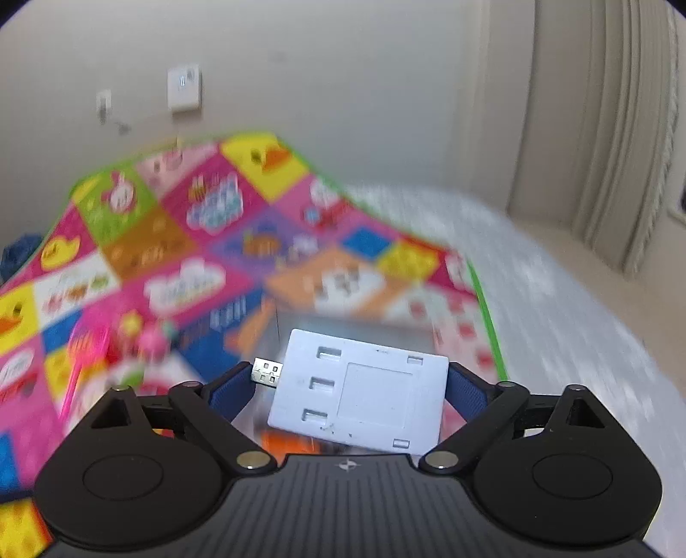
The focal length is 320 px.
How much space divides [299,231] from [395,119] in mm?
746

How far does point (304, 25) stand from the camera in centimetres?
86.8

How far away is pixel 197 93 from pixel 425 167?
955 mm

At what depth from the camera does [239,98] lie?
3.274ft

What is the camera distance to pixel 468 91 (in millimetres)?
1065

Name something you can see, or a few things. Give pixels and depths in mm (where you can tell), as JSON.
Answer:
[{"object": "blurred box", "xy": [300, 326]}, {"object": "white switch plate", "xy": [185, 88], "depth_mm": 909}, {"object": "white USB hub", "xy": [365, 393], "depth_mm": 112}]

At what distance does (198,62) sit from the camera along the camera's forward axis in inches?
34.64

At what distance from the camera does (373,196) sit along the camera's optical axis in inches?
39.70

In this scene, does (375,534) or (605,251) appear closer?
(375,534)

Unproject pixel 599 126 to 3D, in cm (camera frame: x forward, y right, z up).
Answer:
(102.4, 119.5, 77.3)

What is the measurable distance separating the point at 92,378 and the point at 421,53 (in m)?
1.374

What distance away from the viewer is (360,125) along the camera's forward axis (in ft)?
3.672

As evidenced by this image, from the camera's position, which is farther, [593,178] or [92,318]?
[593,178]

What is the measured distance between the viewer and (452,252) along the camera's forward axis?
0.645 m

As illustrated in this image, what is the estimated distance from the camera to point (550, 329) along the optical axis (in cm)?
47.9

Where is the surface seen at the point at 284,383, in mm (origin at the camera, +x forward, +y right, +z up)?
(115, -24, -35)

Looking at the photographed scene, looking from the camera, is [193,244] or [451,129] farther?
[451,129]

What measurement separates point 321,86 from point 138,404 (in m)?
1.232
